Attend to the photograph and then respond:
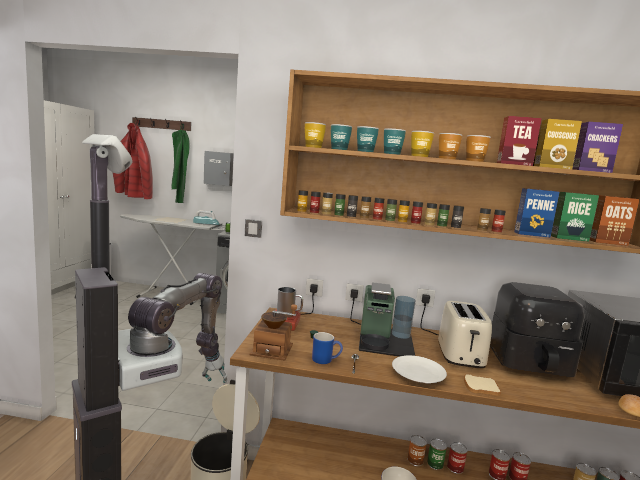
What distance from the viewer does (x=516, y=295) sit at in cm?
156.8

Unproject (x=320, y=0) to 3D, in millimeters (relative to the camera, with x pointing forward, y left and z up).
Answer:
(1766, -2, 1055)

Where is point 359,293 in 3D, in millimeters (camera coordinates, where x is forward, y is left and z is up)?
(1965, -194, -262)

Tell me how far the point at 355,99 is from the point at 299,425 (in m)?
1.639

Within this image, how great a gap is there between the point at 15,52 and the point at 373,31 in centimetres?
177.4

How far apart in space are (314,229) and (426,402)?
104.1 cm

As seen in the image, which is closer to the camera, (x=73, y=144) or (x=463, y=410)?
(x=463, y=410)

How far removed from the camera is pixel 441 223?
5.618ft

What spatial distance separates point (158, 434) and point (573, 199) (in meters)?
2.473

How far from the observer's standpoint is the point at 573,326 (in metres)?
1.490

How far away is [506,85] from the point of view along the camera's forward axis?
1.524m

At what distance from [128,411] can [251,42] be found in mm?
2285

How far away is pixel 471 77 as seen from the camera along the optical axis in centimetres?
173.6

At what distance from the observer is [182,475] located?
206.8cm

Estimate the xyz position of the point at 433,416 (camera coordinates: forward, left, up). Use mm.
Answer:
(2033, -576, -895)

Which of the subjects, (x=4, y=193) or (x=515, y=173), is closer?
(x=515, y=173)

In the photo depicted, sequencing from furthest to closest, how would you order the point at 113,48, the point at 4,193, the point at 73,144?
the point at 73,144 → the point at 4,193 → the point at 113,48

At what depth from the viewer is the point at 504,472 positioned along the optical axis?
1.808 m

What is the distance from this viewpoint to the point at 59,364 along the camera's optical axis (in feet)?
9.799

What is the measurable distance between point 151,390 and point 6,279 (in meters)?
1.137

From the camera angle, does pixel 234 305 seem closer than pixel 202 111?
Yes

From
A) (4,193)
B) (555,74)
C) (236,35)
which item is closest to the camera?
(555,74)

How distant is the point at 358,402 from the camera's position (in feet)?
6.816
